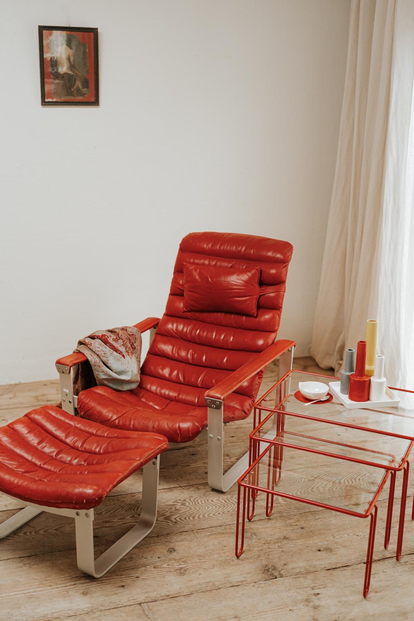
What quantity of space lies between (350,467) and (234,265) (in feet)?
3.92

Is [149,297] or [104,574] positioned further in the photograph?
[149,297]

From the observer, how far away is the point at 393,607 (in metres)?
1.86

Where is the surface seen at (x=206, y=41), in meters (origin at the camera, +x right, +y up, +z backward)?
(0.00, 1.56, -3.40)

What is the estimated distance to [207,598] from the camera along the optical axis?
190cm

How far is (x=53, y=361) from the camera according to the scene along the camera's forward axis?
142 inches

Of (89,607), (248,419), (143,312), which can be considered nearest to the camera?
(89,607)

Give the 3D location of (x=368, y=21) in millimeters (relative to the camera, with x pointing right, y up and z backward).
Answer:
(891, 1598, -3258)

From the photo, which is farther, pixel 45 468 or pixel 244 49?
pixel 244 49

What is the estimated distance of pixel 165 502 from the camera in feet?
7.89

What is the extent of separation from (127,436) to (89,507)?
1.34 feet

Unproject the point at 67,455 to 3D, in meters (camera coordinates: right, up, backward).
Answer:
(-0.50, -0.52, -2.11)

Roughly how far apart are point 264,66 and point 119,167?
1.06 m

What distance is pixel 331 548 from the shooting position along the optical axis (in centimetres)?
212

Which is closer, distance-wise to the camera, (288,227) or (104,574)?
(104,574)

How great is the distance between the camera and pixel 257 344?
9.09 ft

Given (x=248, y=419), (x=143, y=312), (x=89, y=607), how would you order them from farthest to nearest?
(x=143, y=312), (x=248, y=419), (x=89, y=607)

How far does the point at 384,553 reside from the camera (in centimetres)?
209

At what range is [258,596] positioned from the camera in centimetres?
191

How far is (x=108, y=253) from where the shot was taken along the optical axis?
3.56 metres

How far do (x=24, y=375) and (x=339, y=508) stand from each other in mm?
2309

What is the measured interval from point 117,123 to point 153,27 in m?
0.56

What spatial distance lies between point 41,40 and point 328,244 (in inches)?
79.5
